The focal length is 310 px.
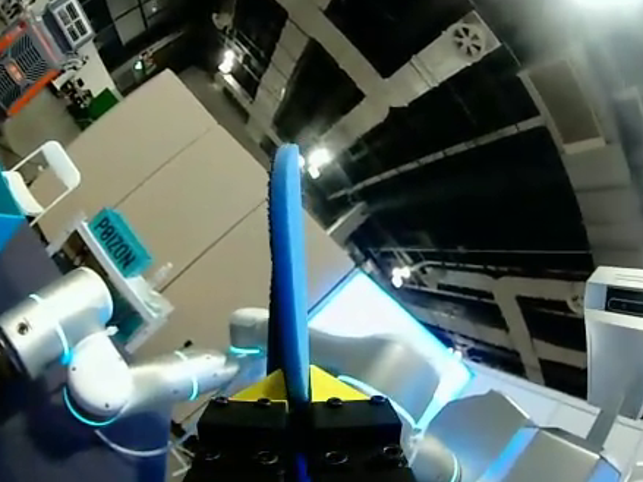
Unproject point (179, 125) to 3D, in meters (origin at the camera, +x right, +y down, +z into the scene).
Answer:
(-1.116, -0.933, 2.158)

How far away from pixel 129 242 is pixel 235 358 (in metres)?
1.27

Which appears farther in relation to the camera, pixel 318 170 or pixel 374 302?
pixel 318 170

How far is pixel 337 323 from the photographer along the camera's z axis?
1.97m

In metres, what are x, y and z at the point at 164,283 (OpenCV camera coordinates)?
(-1.066, 0.287, 1.909)

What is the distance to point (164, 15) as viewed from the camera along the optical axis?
5790 mm

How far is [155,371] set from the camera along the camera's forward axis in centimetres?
42.9

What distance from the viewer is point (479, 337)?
7.34 metres

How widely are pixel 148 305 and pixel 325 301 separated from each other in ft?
3.71

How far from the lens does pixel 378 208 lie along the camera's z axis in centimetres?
729.7

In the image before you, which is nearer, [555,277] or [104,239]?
[104,239]

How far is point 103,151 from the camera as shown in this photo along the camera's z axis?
1935mm

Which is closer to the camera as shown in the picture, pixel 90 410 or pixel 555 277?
pixel 90 410

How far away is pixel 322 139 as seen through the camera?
6.88m

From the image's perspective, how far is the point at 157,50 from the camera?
6.33m

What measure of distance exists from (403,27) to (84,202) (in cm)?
486.8

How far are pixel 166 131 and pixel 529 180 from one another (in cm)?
515.6

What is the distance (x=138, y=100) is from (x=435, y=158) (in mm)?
4933

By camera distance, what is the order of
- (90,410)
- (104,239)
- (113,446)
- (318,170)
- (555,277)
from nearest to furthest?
1. (90,410)
2. (113,446)
3. (104,239)
4. (555,277)
5. (318,170)

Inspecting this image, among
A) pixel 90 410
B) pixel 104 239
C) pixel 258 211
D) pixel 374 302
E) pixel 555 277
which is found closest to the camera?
pixel 90 410

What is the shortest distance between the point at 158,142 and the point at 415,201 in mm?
5412

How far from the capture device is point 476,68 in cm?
374.5

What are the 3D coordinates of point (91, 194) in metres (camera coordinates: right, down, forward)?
(-1.746, -0.375, 1.873)
